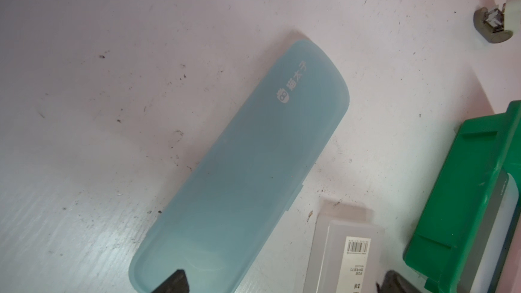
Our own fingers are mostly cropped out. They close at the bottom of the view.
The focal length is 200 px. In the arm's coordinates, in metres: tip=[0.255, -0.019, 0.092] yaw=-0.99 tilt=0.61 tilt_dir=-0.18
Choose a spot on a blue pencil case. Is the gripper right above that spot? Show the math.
Blue pencil case: at (241, 178)
Going straight down, the gripper lands at: (246, 234)
Offset right in the image: about -0.004 m
Offset up in the image: about 0.041 m
Image right, in the arm's axes = (cos(yaw), sin(yaw)) = (cos(-0.99), sin(-0.99)) = (0.549, -0.836)
Image up, in the arm's axes = (-sin(yaw), cos(yaw)) = (0.836, 0.549)
Move = offset right * image right + offset up * image up = -0.004 * (0.549, -0.836) + 0.041 * (0.836, 0.549) = (0.032, 0.026) m
Target = tip + move = (0.255, -0.019) + (0.032, 0.026) = (0.287, 0.007) m
Length of the move = sqrt(0.032^2 + 0.026^2) = 0.041 m
Lined up (within 0.02 m)? 0.041 >= 0.02, so no
